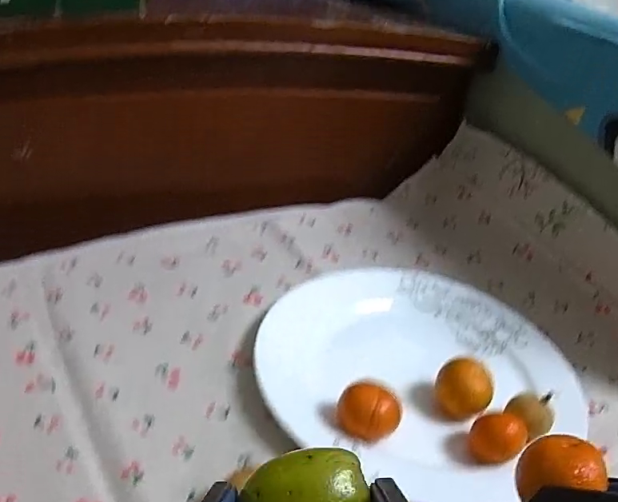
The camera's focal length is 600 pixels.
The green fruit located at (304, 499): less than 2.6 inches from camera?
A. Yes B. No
B
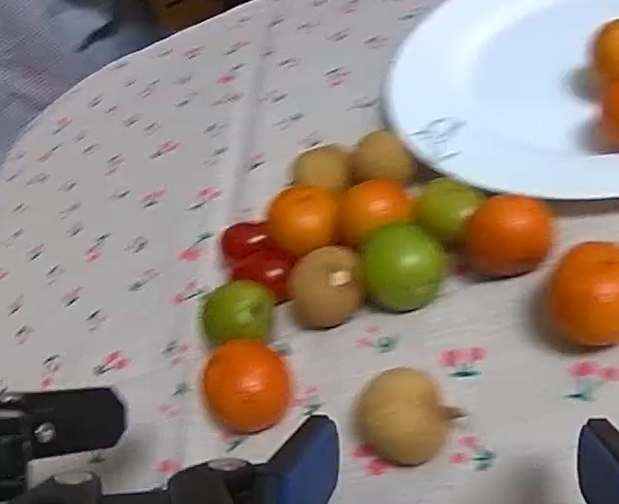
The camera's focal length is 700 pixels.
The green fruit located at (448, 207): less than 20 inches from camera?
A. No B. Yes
B
